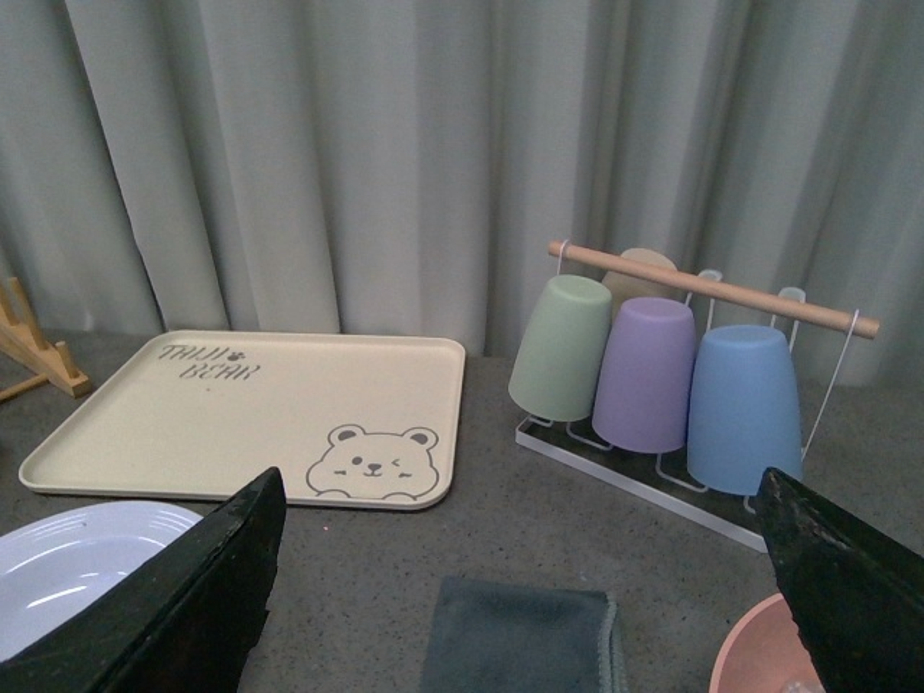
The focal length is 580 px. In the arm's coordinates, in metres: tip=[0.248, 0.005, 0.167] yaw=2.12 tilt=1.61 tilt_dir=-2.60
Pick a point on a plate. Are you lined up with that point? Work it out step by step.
Plate: at (65, 559)
Spot straight below the gripper: below the image
Error right in the image ≈ -0.296 m
Error up in the image ≈ 0.212 m
Image right, in the arm's axes = (cos(yaw), sin(yaw)) = (cos(2.12), sin(2.12)) = (-0.522, 0.853)
Image up, in the arm's axes = (-sin(yaw), cos(yaw)) = (-0.853, -0.522)
Move = error right × image right + error up × image up = -0.296 × (-0.522, 0.853) + 0.212 × (-0.853, -0.522) = (-0.026, -0.363) m
Goal = tip + move = (0.248, 0.005) + (-0.026, -0.363) = (0.222, -0.358) m
Length of the move = √((-0.026)² + (-0.363)²) = 0.364 m
Lined up (within 0.02 m)? 0.364 ≥ 0.02, so no
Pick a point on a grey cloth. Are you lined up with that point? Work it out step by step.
Grey cloth: at (501, 638)
Spot straight below the gripper: below the image
Error right in the image ≈ 0.012 m
Error up in the image ≈ 0.160 m
Image right, in the arm's axes = (cos(yaw), sin(yaw)) = (cos(2.12), sin(2.12)) = (-0.522, 0.853)
Image up, in the arm's axes = (-sin(yaw), cos(yaw)) = (-0.853, -0.522)
Move = error right × image right + error up × image up = 0.012 × (-0.522, 0.853) + 0.160 × (-0.853, -0.522) = (-0.143, -0.073) m
Goal = tip + move = (0.248, 0.005) + (-0.143, -0.073) = (0.105, -0.068) m
Length of the move = √((-0.143)² + (-0.073)²) = 0.161 m
Lined up (within 0.02 m)? 0.161 ≥ 0.02, so no
